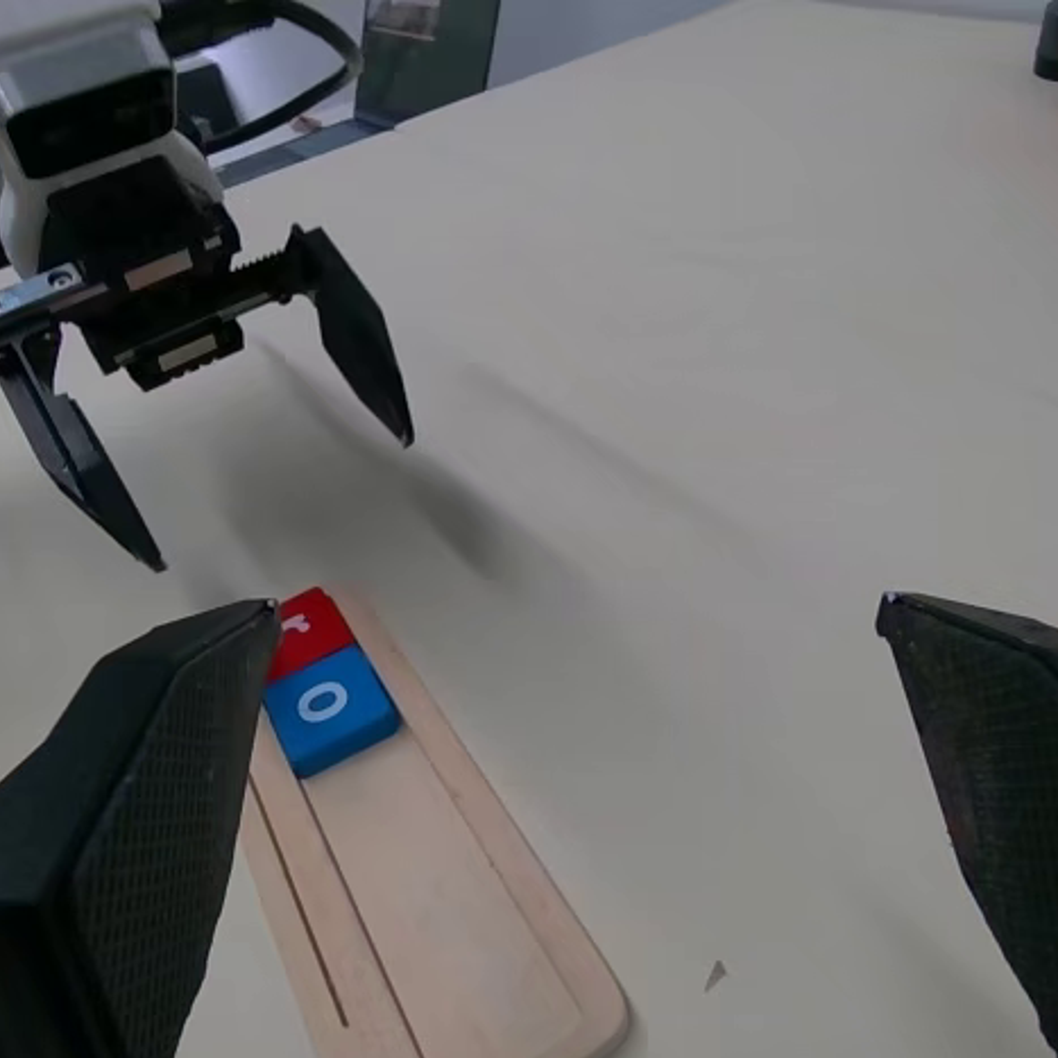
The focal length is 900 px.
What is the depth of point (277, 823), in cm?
23.5
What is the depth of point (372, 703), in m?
0.249
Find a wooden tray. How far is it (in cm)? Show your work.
Pixel: (445, 968)
Edges: (278, 950), (500, 804)
Size in the image = √((500 − 278)² + (950 − 804)²) = 266 px
True size ≈ 6.3 cm
Depth = focal length × true size / size in the image = 900 × 6.3 / 266 = 21.3 cm
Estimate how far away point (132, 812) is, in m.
0.063
